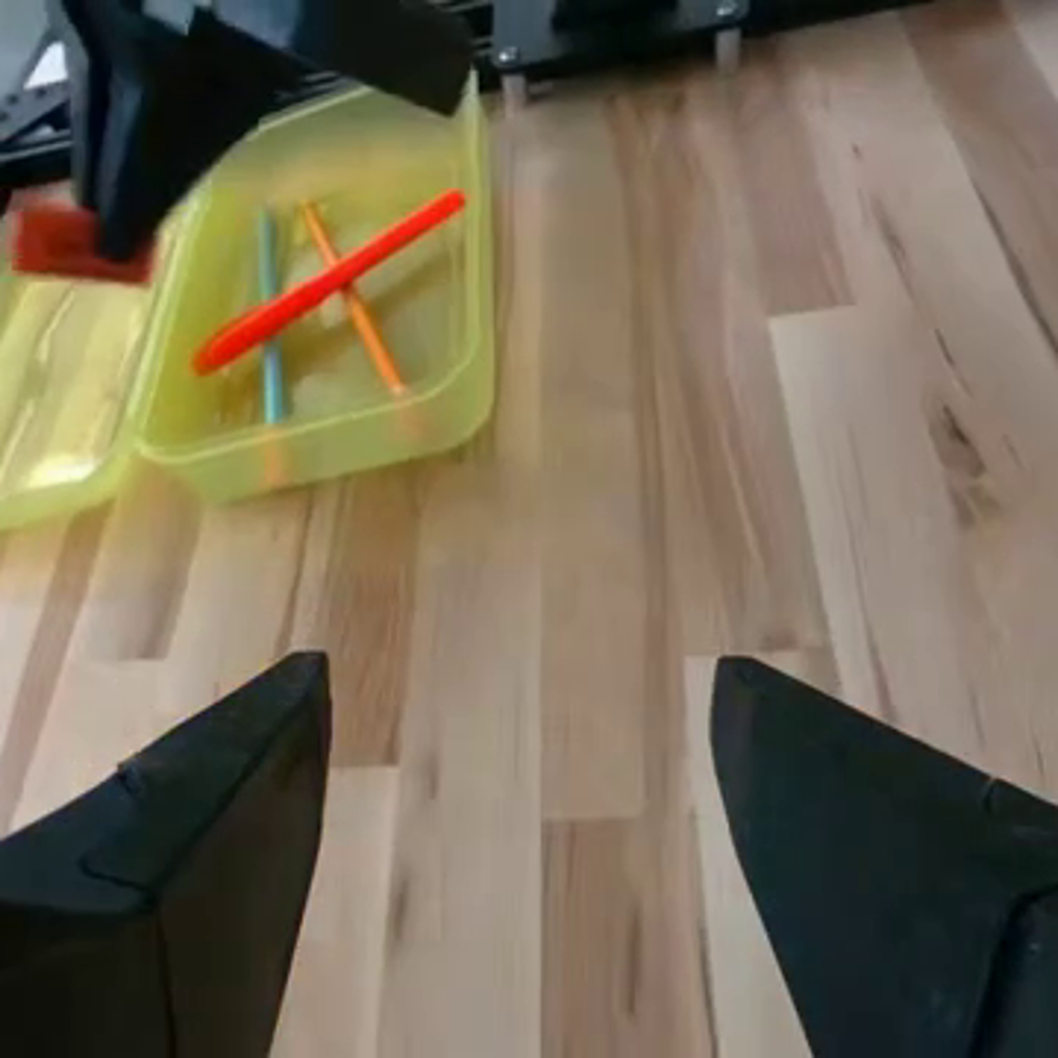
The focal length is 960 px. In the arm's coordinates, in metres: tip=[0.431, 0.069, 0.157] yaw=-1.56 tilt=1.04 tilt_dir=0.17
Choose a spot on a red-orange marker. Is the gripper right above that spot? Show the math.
Red-orange marker: pixel (339, 277)
Spot straight below the gripper: (671, 1019)
Offset right in the picture: about -0.096 m
Offset up in the picture: about 0.285 m
Picture right, in the arm's axes = (cos(yaw), sin(yaw)) = (cos(-1.56), sin(-1.56)) = (0.011, -1.000)
Picture up, in the arm's axes = (-sin(yaw), cos(yaw)) = (1.000, 0.011)
Move = offset right * picture right + offset up * picture up = -0.096 * (0.011, -1.000) + 0.285 * (1.000, 0.011) = (0.284, 0.099) m
Target = tip + move = (0.431, 0.069) + (0.284, 0.099) = (0.715, 0.168) m
Distance to move = sqrt(0.284^2 + 0.099^2) = 0.301 m
Lined up (within 0.02 m)? 0.301 >= 0.02, so no
